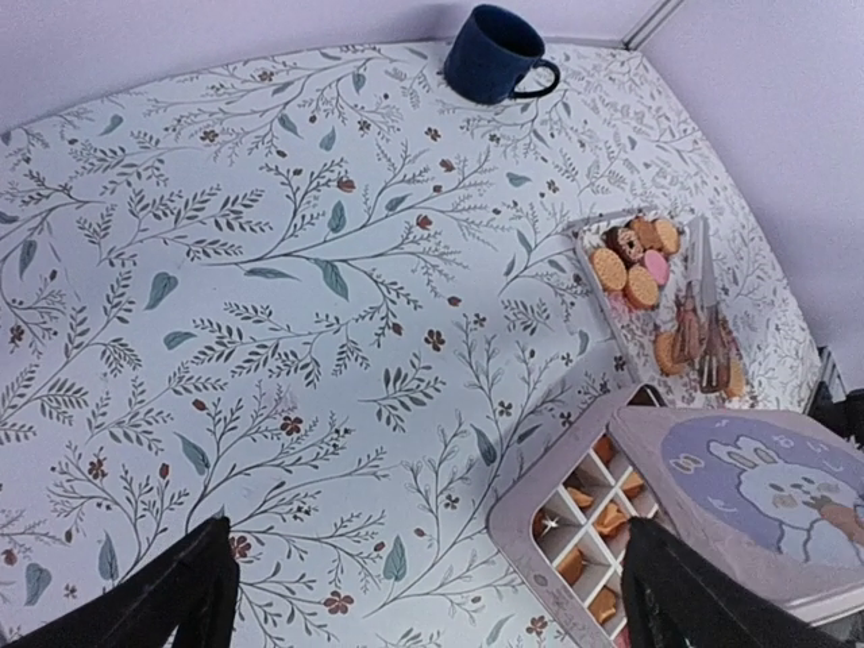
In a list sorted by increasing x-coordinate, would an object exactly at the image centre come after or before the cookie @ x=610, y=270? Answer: before
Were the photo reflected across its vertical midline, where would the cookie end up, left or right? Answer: left
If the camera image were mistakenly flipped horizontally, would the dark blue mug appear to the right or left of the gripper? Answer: left
